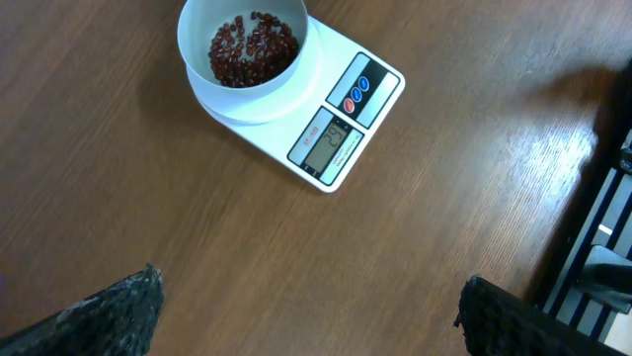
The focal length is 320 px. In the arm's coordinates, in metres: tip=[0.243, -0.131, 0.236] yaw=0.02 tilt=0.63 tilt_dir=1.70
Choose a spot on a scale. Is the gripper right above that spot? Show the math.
Scale: at (310, 123)
Spot straight below the gripper: (333, 249)
Error right in the image ~ -0.024 m
Error up in the image ~ 0.131 m
Image right, in the arm's axes = (cos(yaw), sin(yaw)) = (cos(0.02), sin(0.02)) = (1.000, 0.020)
Image up, in the arm's axes = (-sin(yaw), cos(yaw)) = (-0.020, 1.000)
Move = error right * image right + error up * image up = -0.024 * (1.000, 0.020) + 0.131 * (-0.020, 1.000) = (-0.027, 0.131) m
Target = tip + move = (0.243, -0.131) + (-0.027, 0.131) = (0.216, 0.000) m
Length of the move = sqrt((-0.027)**2 + 0.131**2) = 0.134 m
Lined up (within 0.02 m)? 0.134 >= 0.02, so no
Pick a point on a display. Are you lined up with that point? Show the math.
Display: at (334, 134)
Spot straight below the gripper: (333, 249)
Error right in the image ~ 0.000 m
Error up in the image ~ 0.118 m
Image right, in the arm's axes = (cos(yaw), sin(yaw)) = (cos(0.02), sin(0.02)) = (1.000, 0.020)
Image up, in the arm's axes = (-sin(yaw), cos(yaw)) = (-0.020, 1.000)
Move = error right * image right + error up * image up = 0.000 * (1.000, 0.020) + 0.118 * (-0.020, 1.000) = (-0.002, 0.118) m
Target = tip + move = (0.243, -0.131) + (-0.002, 0.118) = (0.241, -0.013) m
Length of the move = sqrt((-0.002)**2 + 0.118**2) = 0.118 m
Lined up (within 0.02 m)? 0.118 >= 0.02, so no
